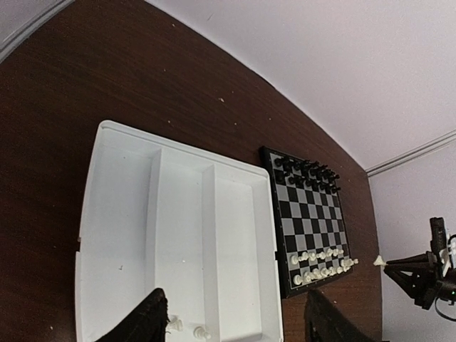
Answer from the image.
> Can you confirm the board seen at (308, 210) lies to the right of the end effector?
Yes
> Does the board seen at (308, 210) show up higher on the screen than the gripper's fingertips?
Yes
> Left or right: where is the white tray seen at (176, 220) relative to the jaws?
left
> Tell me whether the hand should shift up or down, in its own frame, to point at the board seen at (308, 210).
down
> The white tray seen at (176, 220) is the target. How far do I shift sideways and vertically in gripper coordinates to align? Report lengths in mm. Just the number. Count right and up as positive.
-79, -87
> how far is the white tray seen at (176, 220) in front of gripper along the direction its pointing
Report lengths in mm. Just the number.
188
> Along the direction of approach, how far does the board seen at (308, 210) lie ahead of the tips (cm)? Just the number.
34.8
